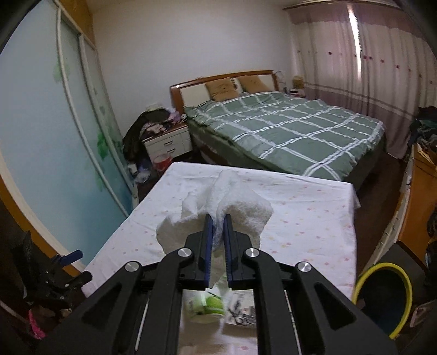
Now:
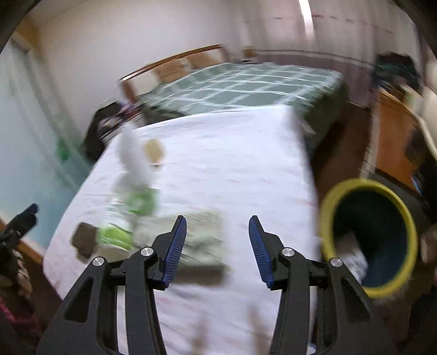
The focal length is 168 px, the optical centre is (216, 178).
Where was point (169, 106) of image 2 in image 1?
[219, 129]
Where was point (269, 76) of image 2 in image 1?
[318, 117]
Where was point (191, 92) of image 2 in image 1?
[242, 118]
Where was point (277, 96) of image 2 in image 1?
[328, 147]
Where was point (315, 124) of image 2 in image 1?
[355, 179]
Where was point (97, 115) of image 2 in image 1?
[142, 117]
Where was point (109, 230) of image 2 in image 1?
[208, 297]
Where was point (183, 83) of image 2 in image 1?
[233, 106]
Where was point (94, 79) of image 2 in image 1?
[144, 80]
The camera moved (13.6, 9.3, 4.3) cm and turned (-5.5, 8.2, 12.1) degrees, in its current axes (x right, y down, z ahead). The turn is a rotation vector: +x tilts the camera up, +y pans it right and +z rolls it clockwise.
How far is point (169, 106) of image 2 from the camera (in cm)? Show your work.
In image 1: (219, 129)
Lens distortion: too large to triangulate
Depth ≈ 137.5 cm
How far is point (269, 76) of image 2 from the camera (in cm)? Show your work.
In image 1: (318, 117)
Lens distortion: too large to triangulate
Depth ≈ 137.4 cm
